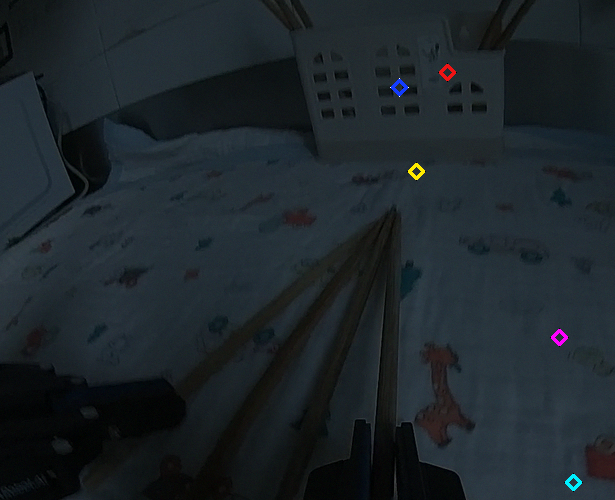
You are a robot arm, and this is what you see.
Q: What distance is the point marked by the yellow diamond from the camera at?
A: 35.6 cm
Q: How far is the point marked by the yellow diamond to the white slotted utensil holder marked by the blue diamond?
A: 8.1 cm
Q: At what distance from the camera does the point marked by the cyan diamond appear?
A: 10.3 cm
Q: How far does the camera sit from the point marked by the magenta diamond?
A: 16.2 cm
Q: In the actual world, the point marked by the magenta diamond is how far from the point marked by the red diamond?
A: 26.0 cm
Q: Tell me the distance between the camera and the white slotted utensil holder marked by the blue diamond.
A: 35.2 cm
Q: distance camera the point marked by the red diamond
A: 32.9 cm
